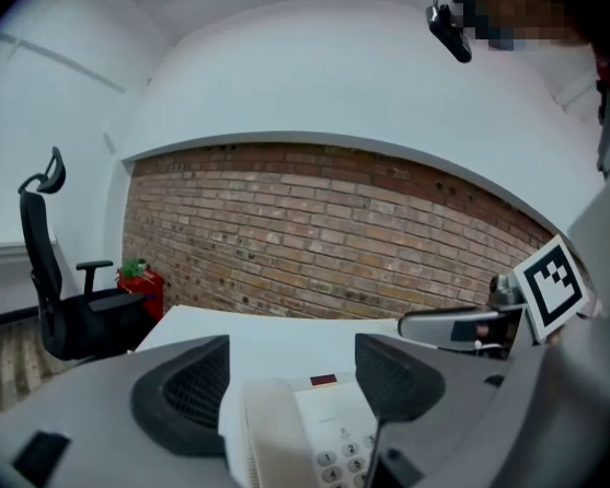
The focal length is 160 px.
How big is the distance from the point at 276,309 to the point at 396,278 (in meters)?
0.578

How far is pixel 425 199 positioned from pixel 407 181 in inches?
4.47

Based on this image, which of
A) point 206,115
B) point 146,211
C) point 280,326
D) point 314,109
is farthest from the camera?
point 146,211

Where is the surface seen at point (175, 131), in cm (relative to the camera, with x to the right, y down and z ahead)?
(-77.1, -70.9, 74.5)

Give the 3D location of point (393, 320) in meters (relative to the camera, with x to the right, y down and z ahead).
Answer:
(0.359, 0.298, 0.582)

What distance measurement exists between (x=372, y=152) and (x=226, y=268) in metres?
0.922

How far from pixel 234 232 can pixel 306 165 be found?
1.580 ft

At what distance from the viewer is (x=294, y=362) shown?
0.958 feet

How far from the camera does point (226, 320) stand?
1.223 feet

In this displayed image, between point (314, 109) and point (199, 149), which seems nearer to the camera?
point (314, 109)

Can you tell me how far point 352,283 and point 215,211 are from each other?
796 millimetres

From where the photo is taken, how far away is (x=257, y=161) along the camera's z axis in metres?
0.791

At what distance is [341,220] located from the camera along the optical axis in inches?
28.21

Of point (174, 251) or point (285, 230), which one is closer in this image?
point (285, 230)

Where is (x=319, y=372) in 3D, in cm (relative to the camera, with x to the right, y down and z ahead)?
(3.2, 25.4, 27.3)

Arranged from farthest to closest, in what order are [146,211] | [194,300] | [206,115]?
1. [146,211]
2. [194,300]
3. [206,115]

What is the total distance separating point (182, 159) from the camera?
894 millimetres

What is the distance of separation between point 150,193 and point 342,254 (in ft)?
4.708

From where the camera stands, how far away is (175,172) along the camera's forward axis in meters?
0.903

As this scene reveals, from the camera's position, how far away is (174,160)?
909mm

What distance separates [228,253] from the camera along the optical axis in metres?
0.811

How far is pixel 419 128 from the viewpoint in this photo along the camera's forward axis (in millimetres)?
527

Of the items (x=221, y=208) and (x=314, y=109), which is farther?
(x=221, y=208)
